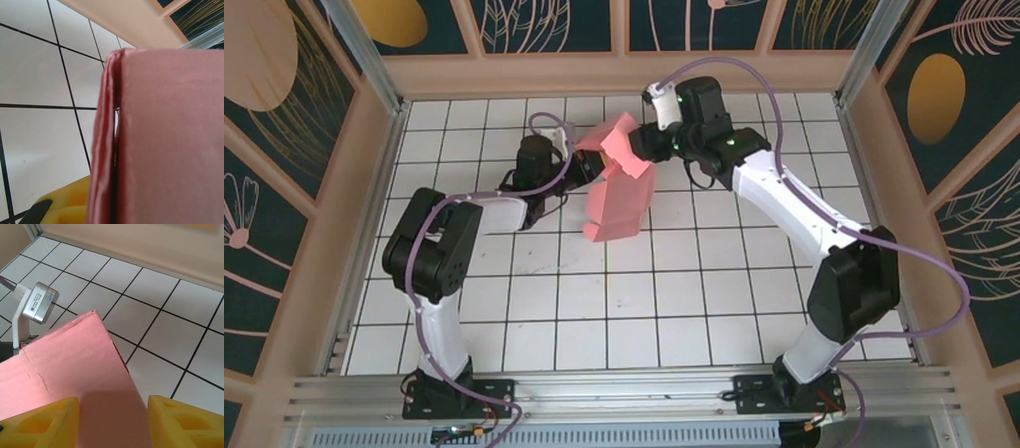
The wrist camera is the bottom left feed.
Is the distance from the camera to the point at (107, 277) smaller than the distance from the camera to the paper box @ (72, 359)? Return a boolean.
False
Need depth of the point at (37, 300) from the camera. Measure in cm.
19.7 cm.
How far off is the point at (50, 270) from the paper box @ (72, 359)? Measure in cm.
51.0 cm.
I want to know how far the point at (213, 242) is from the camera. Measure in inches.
14.3 in.
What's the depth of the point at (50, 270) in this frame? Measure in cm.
53.1 cm.
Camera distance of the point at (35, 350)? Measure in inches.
3.4 in.
